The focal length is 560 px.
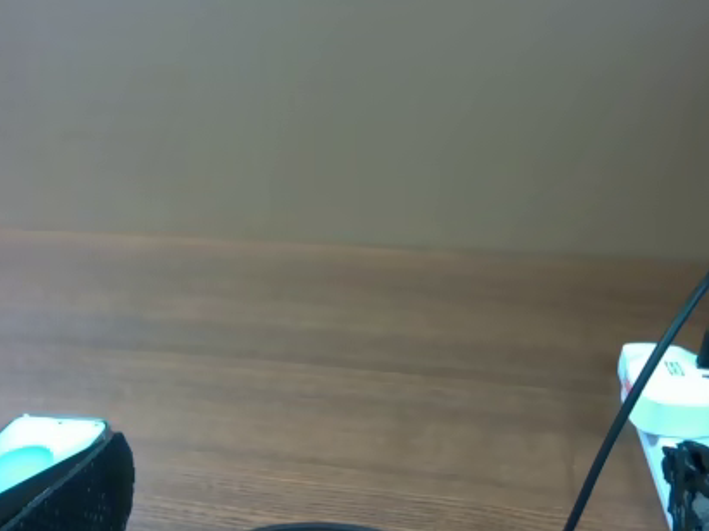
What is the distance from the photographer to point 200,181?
2.171ft

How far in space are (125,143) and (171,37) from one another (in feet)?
0.450

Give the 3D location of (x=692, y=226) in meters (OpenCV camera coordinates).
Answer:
(0.367, -0.042, 0.575)

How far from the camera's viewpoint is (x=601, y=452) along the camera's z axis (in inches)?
13.31

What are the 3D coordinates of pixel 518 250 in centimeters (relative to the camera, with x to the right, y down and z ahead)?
(18.8, -1.7, 62.5)

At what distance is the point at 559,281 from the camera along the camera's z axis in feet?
1.837

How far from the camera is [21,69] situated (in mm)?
645

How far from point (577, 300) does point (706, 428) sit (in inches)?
8.72

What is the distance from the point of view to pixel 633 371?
0.376 m

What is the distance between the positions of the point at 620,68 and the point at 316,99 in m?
0.307

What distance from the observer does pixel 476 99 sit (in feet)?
1.845

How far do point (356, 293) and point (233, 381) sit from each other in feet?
0.534

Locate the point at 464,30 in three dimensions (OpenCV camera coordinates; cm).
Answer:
(10.8, -23.0, 53.7)

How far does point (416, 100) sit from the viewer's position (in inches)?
22.65

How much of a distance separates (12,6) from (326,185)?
37.6 cm

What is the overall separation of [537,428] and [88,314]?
40.4 cm

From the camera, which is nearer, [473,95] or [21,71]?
[473,95]

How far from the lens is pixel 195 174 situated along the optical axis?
25.97 inches

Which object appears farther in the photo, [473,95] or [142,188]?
[142,188]

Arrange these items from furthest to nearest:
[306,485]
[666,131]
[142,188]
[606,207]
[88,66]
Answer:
1. [142,188]
2. [88,66]
3. [606,207]
4. [666,131]
5. [306,485]

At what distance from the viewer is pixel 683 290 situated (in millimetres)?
533

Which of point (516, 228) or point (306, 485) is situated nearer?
point (306, 485)

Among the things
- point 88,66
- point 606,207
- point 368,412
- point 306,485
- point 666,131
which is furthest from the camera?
point 88,66
